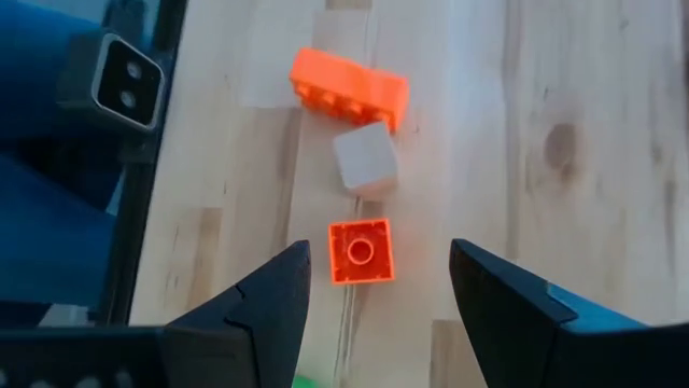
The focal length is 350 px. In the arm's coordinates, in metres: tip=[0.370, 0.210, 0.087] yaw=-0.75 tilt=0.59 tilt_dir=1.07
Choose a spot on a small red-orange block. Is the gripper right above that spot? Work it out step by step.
Small red-orange block: at (360, 251)
Spot straight below the gripper: (394, 260)
Offset right in the picture ≈ -0.018 m
Offset up in the picture ≈ 0.005 m
Picture right, in the arm's axes = (cos(yaw), sin(yaw)) = (cos(-0.75), sin(-0.75)) = (0.732, -0.682)
Picture up, in the arm's axes = (-sin(yaw), cos(yaw)) = (0.682, 0.732)
Move = offset right × picture right + offset up × picture up = -0.018 × (0.732, -0.682) + 0.005 × (0.682, 0.732) = (-0.010, 0.016) m
New position = tip + move = (0.370, 0.210) + (-0.010, 0.016) = (0.360, 0.226) m
Distance to move = √((-0.010)² + 0.016²) = 0.019 m
Lined up (within 0.02 m)? 0.019 < 0.02, so yes
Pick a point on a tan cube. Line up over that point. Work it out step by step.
Tan cube: at (364, 162)
Spot straight below the gripper: (394, 260)
Offset right in the picture ≈ -0.014 m
Offset up in the picture ≈ 0.050 m
Picture right, in the arm's axes = (cos(yaw), sin(yaw)) = (cos(-0.75), sin(-0.75)) = (0.732, -0.682)
Picture up, in the arm's axes = (-sin(yaw), cos(yaw)) = (0.682, 0.732)
Move = offset right × picture right + offset up × picture up = -0.014 × (0.732, -0.682) + 0.050 × (0.682, 0.732) = (0.024, 0.046) m
New position = tip + move = (0.370, 0.210) + (0.024, 0.046) = (0.394, 0.256) m
Distance to move = √(0.024² + 0.046²) = 0.052 m
Lined up to begin with (within 0.02 m)? 0.052 ≥ 0.02, so no
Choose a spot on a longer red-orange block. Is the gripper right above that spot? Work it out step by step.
Longer red-orange block: at (350, 88)
Spot straight below the gripper: (394, 260)
Offset right in the picture ≈ -0.020 m
Offset up in the picture ≈ 0.089 m
Picture right, in the arm's axes = (cos(yaw), sin(yaw)) = (cos(-0.75), sin(-0.75)) = (0.732, -0.682)
Picture up, in the arm's axes = (-sin(yaw), cos(yaw)) = (0.682, 0.732)
Move = offset right × picture right + offset up × picture up = -0.020 × (0.732, -0.682) + 0.089 × (0.682, 0.732) = (0.046, 0.079) m
New position = tip + move = (0.370, 0.210) + (0.046, 0.079) = (0.416, 0.289) m
Distance to move = √(0.046² + 0.079²) = 0.091 m
Lined up (within 0.02 m)? 0.091 ≥ 0.02, so no
